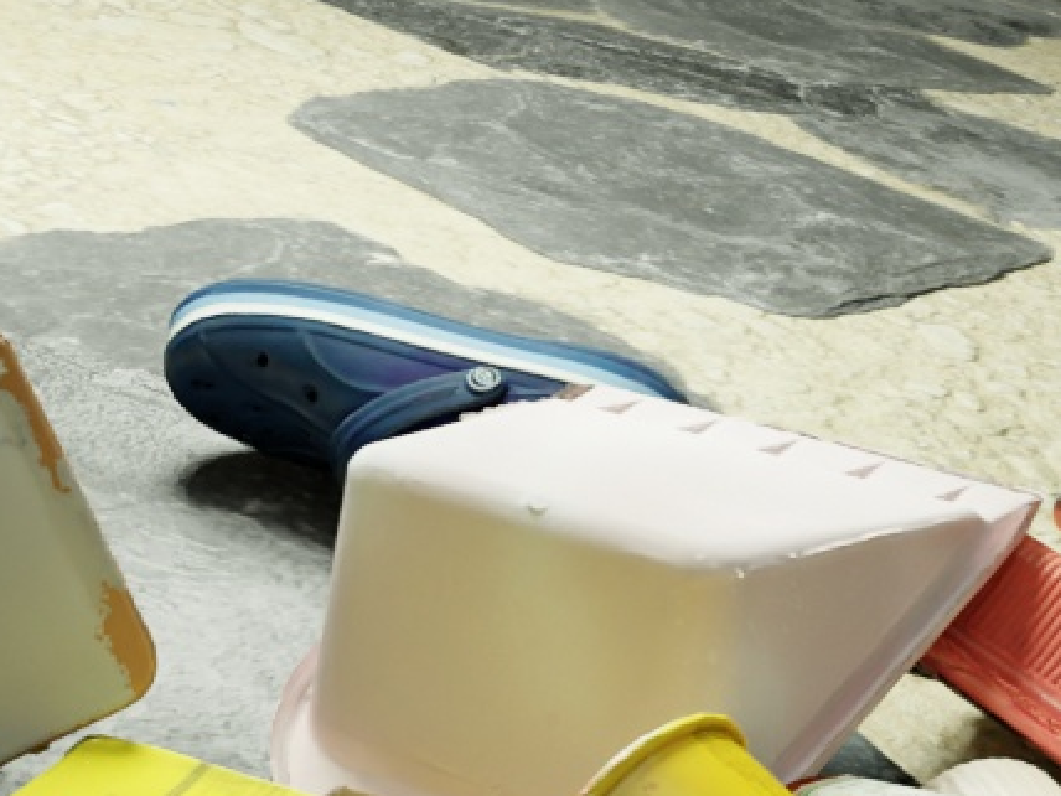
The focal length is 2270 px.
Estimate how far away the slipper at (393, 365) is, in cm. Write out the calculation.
Edges: (196, 292), (681, 398)
True size parallel to the image plane ≈ 22.7 cm
Apparent size = √((681 − 196)² + (398 − 292)²) = 496 px
Distance from the camera = focal length × true size ÷ apparent size = 2270 × 22.7 ÷ 496 = 103.9 cm
